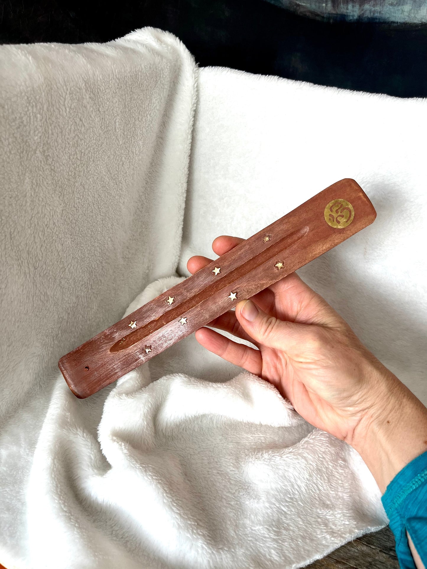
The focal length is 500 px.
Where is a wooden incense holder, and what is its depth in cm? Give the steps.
Location: (218, 285)
Edge pixels: (68, 381), (366, 197)
Size in the image = √((366 - 68)² + (381 - 197)²) = 350 px
Real size ≈ 25.0 cm
Distance = focal length × real size / size in the image = 500 × 25.0 / 350 = 35.7 cm
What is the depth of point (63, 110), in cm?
33.1
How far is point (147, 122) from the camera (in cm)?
40.4
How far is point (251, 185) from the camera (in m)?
0.422
